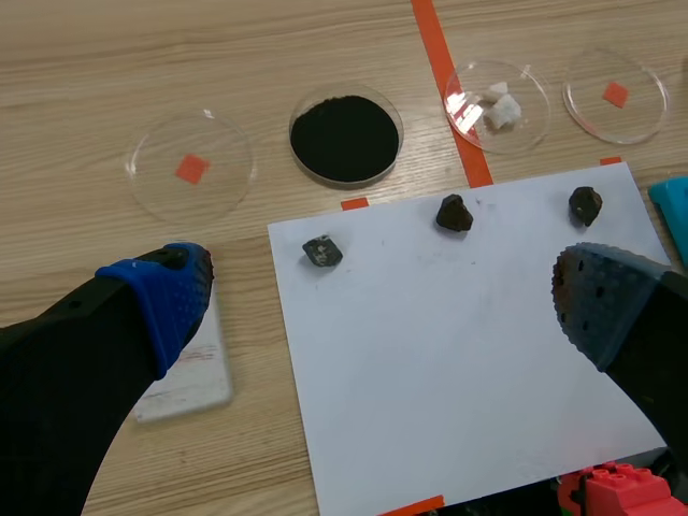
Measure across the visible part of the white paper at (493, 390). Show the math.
Physical span ≈ 17.6 cm
Endpoints: (466, 233), (510, 487)
Span in pixels = sqrt((510 - 466)^2 + (487 - 233)^2) = 258 px
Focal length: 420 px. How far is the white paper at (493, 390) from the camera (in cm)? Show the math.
Distance = focal length * physical span / span in pixels = 420 * 17.6 / 258 = 28.7 cm
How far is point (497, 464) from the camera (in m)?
0.275
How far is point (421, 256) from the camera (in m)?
0.312
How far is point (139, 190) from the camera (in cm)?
31.1
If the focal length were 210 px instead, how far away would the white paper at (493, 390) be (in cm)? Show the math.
Distance = focal length * physical span / span in pixels = 210 * 17.6 / 258 = 14.3 cm
